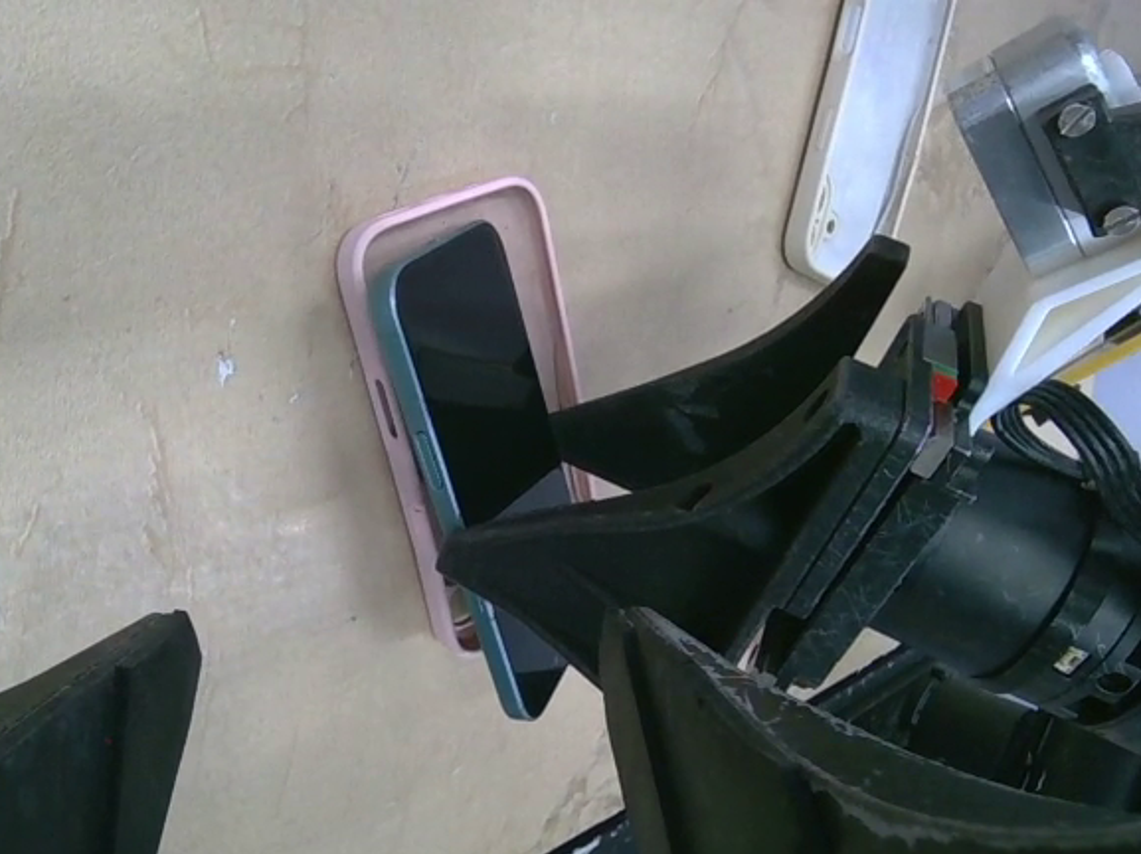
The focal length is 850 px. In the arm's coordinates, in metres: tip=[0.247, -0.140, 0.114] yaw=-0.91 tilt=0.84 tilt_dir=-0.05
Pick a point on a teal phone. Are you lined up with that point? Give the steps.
Teal phone: at (441, 297)
Where the gripper would land if lowered vertically: (184, 499)
Offset right in the image ≈ 0.072 m
Offset up in the image ≈ 0.054 m
Image right, in the arm's axes = (cos(yaw), sin(yaw)) = (cos(-0.91), sin(-0.91)) = (0.614, -0.790)
Image up, in the arm's axes = (-sin(yaw), cos(yaw)) = (0.790, 0.614)
Move = offset right × image right + offset up × image up = 0.072 × (0.614, -0.790) + 0.054 × (0.790, 0.614) = (0.087, -0.024) m
Target = tip + move = (0.247, -0.140) + (0.087, -0.024) = (0.334, -0.164) m
Length of the move = √(0.087² + (-0.024)²) = 0.090 m
Lined up (within 0.02 m)? 0.090 ≥ 0.02, so no
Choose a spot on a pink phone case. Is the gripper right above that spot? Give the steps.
Pink phone case: at (499, 202)
Where the gripper would land if lowered vertically: (184, 499)
Offset right in the image ≈ 0.107 m
Offset up in the image ≈ 0.084 m
Image right, in the arm's axes = (cos(yaw), sin(yaw)) = (cos(-0.91), sin(-0.91)) = (0.614, -0.790)
Image up, in the arm's axes = (-sin(yaw), cos(yaw)) = (0.790, 0.614)
Move = offset right × image right + offset up × image up = 0.107 × (0.614, -0.790) + 0.084 × (0.790, 0.614) = (0.132, -0.033) m
Target = tip + move = (0.247, -0.140) + (0.132, -0.033) = (0.379, -0.173) m
Length of the move = √(0.132² + (-0.033)²) = 0.136 m
Lined up (within 0.02 m)? 0.136 ≥ 0.02, so no
